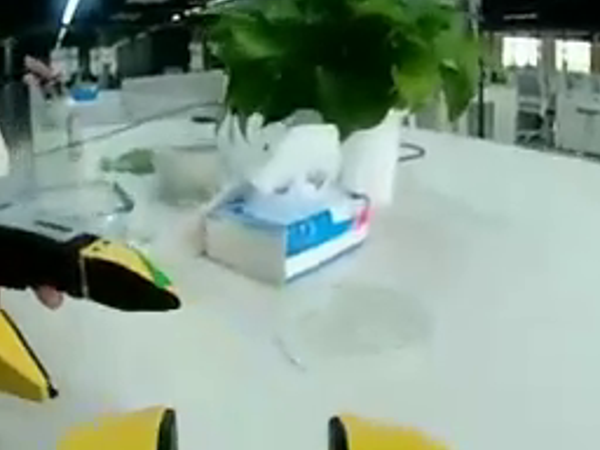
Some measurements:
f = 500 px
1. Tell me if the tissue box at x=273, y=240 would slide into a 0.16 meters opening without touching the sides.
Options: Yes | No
Yes
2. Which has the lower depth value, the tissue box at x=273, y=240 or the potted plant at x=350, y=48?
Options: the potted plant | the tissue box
the tissue box
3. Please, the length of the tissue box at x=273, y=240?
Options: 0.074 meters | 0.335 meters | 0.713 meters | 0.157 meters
0.157 meters
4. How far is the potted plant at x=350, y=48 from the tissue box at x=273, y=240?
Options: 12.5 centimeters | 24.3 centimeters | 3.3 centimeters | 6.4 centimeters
24.3 centimeters
